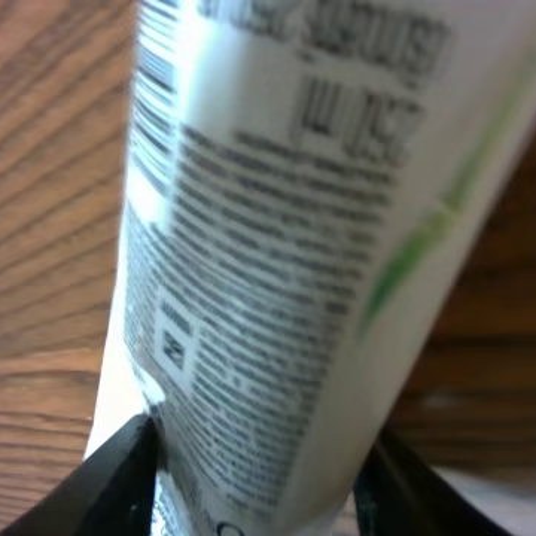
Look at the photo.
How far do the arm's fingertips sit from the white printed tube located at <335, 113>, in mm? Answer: 66 millimeters.
